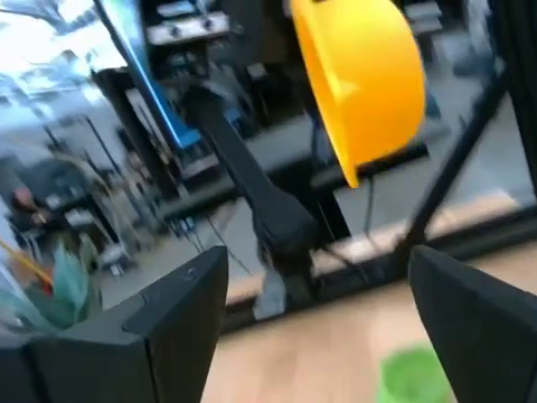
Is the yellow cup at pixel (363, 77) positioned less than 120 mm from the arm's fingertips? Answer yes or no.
yes

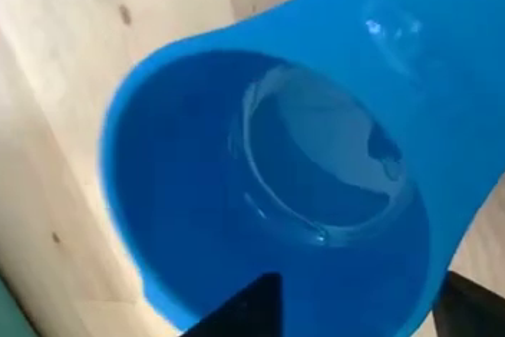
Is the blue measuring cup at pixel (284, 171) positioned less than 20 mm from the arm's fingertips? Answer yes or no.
no

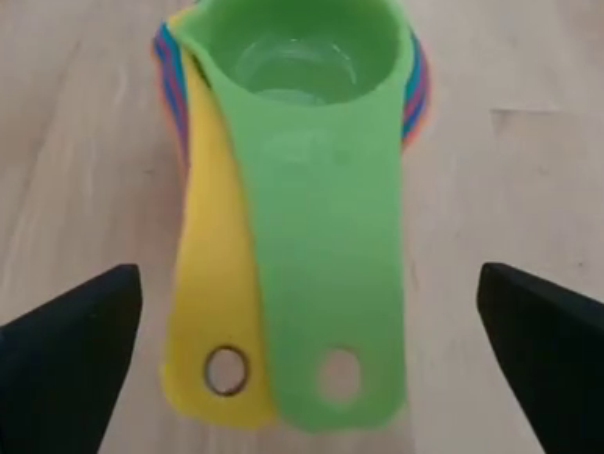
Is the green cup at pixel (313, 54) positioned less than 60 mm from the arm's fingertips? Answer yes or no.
no

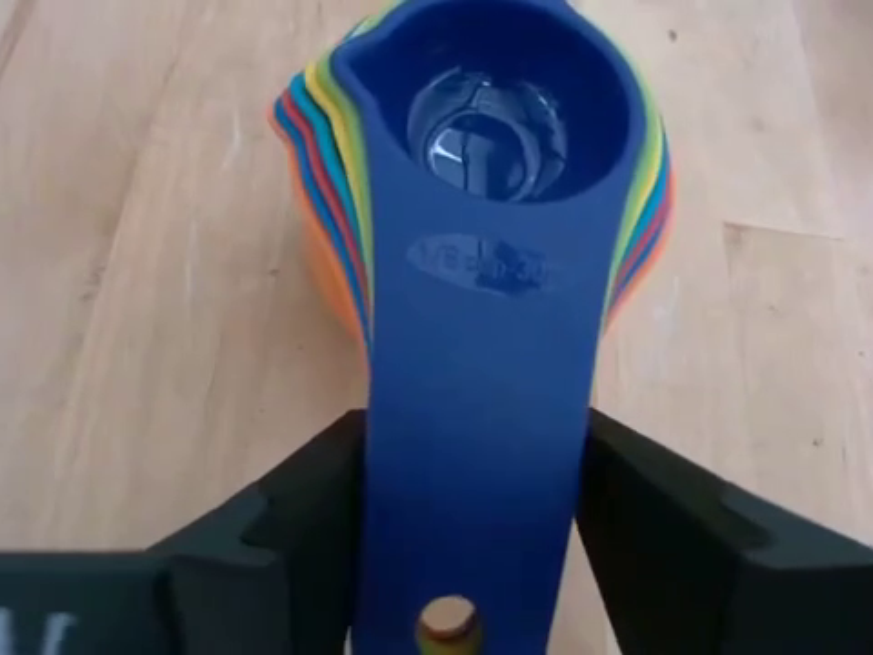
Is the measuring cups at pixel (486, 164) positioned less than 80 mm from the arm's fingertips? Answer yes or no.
yes

